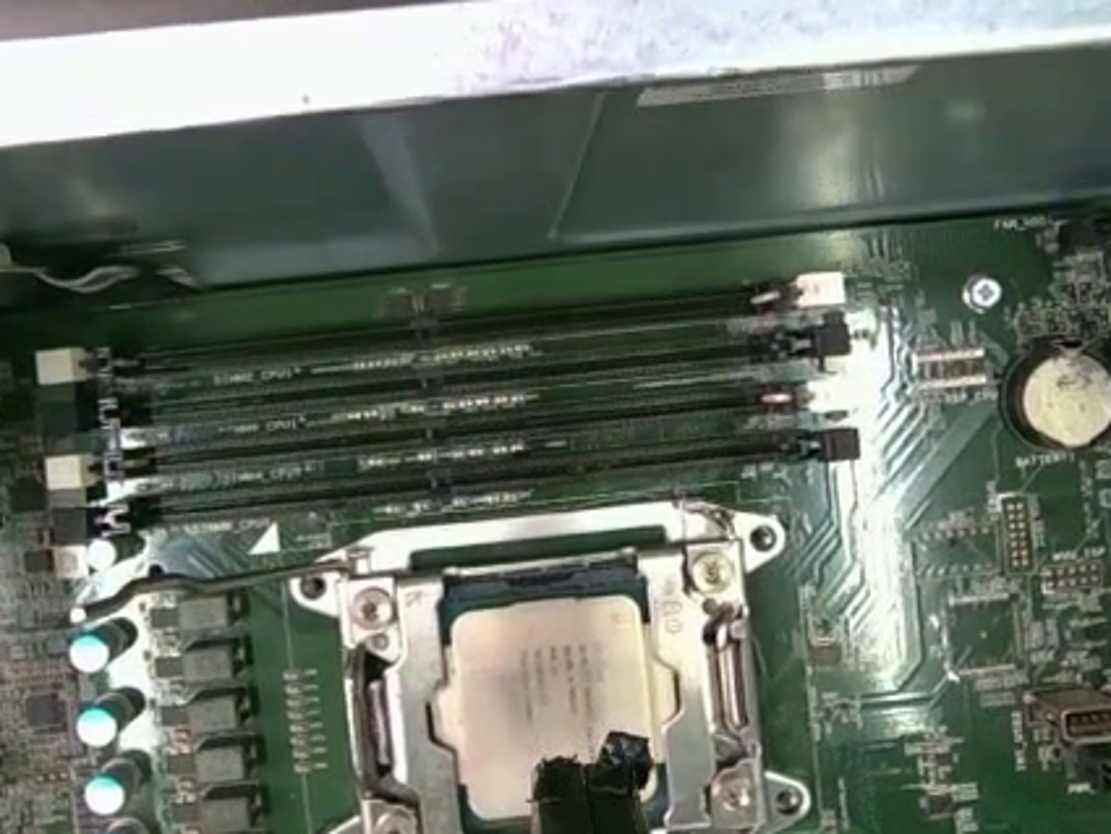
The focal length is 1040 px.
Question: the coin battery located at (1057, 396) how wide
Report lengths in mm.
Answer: 24 millimeters

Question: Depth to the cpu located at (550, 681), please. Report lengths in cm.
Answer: 21 centimeters

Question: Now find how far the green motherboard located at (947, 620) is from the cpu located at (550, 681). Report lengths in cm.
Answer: 9 centimeters

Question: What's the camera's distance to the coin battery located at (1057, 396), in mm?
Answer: 216 millimeters

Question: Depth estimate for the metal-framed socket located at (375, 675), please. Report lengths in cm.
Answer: 21 centimeters

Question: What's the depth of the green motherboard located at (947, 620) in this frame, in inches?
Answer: 9 inches

